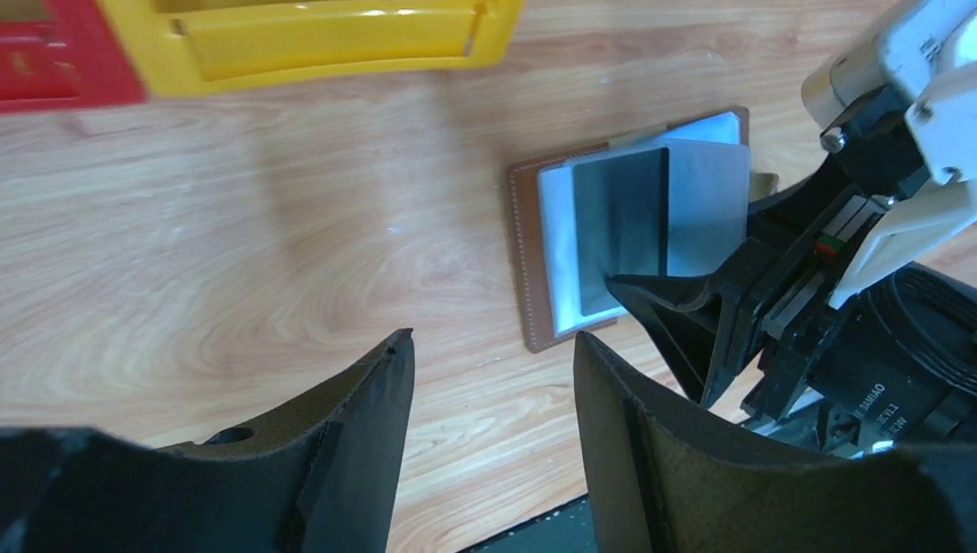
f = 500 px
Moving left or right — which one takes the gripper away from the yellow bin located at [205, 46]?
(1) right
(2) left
(1)
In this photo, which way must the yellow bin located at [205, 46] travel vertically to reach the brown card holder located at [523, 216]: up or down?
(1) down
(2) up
(1)
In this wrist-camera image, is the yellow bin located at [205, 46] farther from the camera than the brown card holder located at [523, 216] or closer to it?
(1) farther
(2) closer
(2)
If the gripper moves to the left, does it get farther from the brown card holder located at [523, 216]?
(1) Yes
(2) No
(1)
